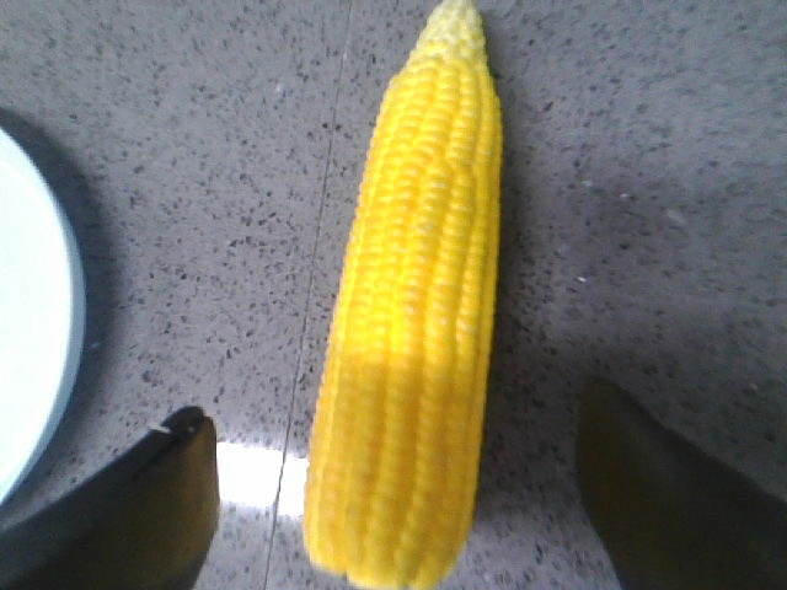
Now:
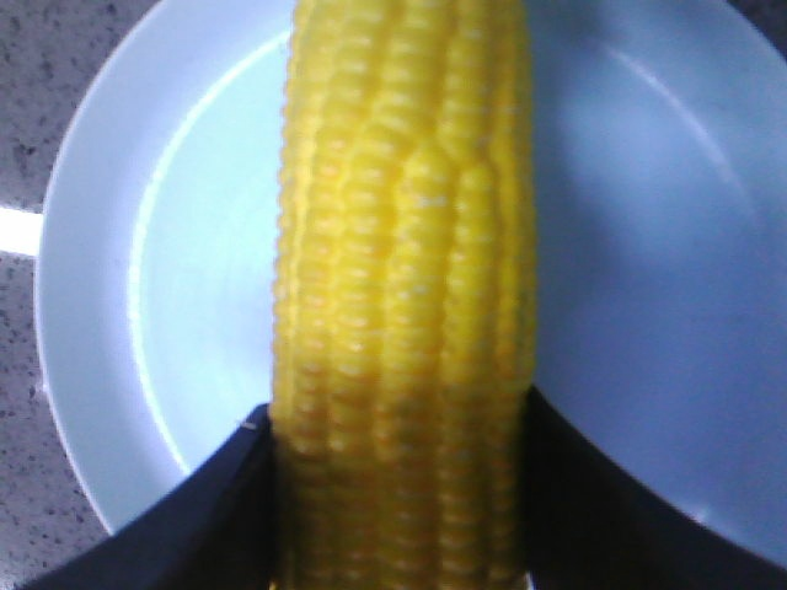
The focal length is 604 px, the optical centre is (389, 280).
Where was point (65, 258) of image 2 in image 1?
out of view
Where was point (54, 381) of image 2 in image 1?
out of view
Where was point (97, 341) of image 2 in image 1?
out of view
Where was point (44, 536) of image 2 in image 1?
out of view
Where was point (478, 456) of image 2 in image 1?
on the gripper
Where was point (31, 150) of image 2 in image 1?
out of view
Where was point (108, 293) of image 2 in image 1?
out of view
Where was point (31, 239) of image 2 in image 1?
out of view
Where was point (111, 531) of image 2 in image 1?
out of view
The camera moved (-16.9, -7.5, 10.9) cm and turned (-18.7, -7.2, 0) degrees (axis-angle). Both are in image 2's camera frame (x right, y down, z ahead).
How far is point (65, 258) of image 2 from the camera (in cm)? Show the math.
In image 1: out of view, so can't triangulate
Depth by eye: about 15.4 cm
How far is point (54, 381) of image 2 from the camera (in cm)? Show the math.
In image 1: out of view, so can't triangulate
Depth by eye: about 15.7 cm
